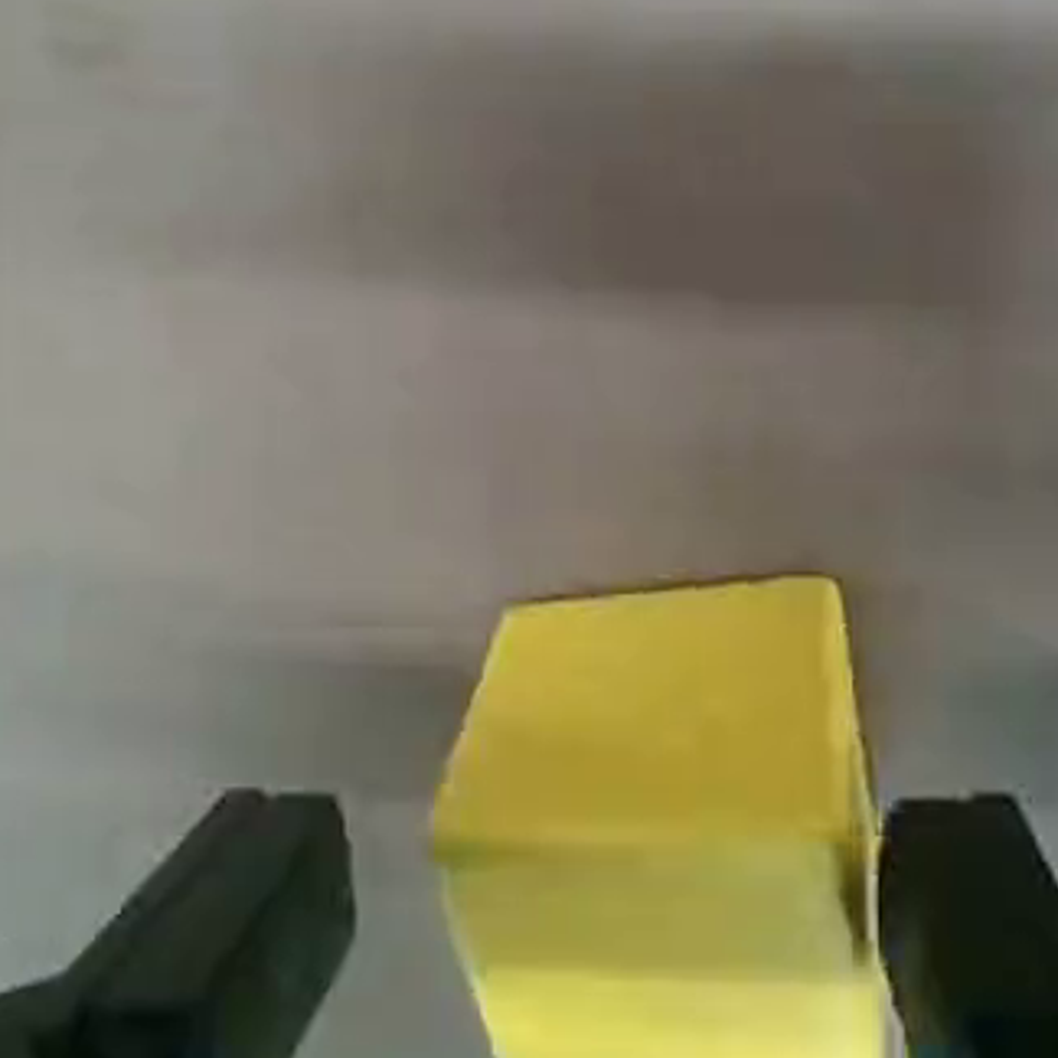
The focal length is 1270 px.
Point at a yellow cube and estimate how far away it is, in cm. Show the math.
Location: (654, 824)
Endpoints: (443, 861), (870, 837)
Apparent size = √((870 - 443)² + (861 - 837)²) = 428 px
True size ≈ 4.6 cm
Distance = focal length × true size / apparent size = 1270 × 4.6 / 428 = 13.6 cm
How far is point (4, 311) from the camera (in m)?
0.17
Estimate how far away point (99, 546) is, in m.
0.18
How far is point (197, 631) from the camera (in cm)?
19.1
